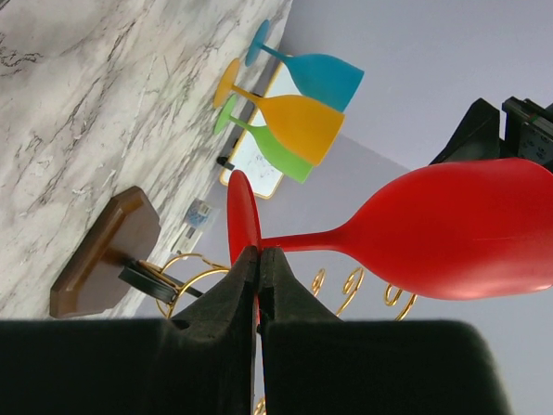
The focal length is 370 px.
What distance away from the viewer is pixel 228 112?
61.7 centimetres

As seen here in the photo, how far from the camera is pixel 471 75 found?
0.676 metres

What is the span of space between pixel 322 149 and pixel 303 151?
26mm

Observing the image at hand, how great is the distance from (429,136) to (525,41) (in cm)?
30.7

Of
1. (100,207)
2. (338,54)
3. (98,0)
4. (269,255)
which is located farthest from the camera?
(338,54)

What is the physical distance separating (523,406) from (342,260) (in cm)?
53.6

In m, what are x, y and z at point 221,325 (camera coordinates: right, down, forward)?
(-0.010, 0.022, 0.069)

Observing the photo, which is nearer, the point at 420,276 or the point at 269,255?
the point at 269,255

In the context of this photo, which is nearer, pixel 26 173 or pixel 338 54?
pixel 26 173

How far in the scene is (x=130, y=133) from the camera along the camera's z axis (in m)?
0.292

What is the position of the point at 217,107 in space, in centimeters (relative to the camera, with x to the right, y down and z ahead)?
(-8.4, -14.4, 52.3)

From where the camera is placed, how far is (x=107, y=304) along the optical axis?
1.400ft

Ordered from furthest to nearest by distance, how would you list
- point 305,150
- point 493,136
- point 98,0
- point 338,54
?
point 338,54 > point 305,150 > point 493,136 > point 98,0

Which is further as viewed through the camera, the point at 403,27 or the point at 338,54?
the point at 338,54

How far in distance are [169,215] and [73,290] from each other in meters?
0.284

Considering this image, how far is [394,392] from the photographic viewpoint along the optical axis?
0.100 feet

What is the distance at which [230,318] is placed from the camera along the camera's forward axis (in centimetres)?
7.4

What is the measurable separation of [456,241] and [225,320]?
13.9cm

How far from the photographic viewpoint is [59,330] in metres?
0.034

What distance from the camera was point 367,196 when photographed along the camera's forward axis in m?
0.980

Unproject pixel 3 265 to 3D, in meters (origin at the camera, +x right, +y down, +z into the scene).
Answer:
(-0.162, 0.034, 0.216)

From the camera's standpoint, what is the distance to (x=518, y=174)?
19.0 centimetres

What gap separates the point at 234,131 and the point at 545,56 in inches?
22.12
